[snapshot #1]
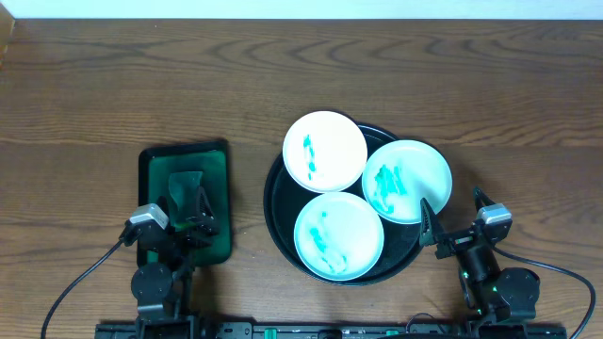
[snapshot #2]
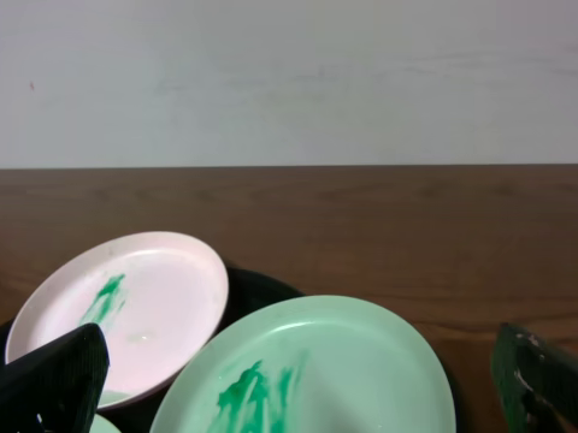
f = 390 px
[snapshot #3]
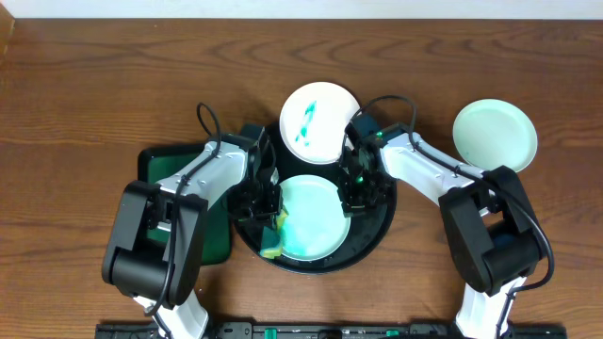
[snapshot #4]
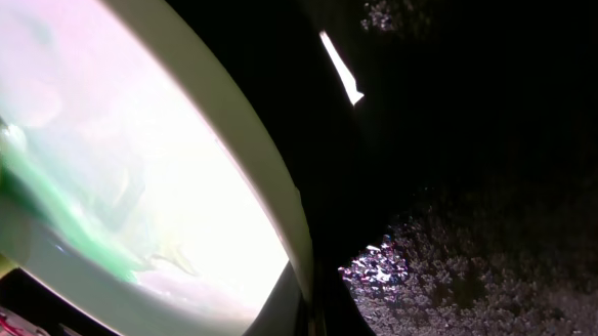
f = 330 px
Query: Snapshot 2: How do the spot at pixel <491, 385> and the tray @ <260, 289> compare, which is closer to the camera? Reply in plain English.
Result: Looks like the spot at pixel <491, 385>.
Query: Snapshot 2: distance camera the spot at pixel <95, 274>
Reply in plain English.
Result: Roughly 15.0 inches from the viewpoint.
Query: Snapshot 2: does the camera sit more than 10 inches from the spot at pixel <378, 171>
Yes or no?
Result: Yes
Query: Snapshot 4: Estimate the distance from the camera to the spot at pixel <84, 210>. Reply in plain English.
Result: 5.7 inches, roughly.
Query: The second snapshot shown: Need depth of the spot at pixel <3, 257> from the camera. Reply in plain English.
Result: Roughly 19.9 inches from the viewpoint.
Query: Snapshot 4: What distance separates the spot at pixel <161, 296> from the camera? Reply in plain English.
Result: It's 6.3 inches away.
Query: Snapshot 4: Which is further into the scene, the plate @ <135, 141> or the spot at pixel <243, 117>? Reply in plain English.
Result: The plate @ <135, 141>, I'd say.
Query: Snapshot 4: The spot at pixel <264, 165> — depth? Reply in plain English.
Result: The depth is 2.8 inches.
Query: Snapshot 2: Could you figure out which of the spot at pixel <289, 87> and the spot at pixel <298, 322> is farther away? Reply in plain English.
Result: It's the spot at pixel <289, 87>.
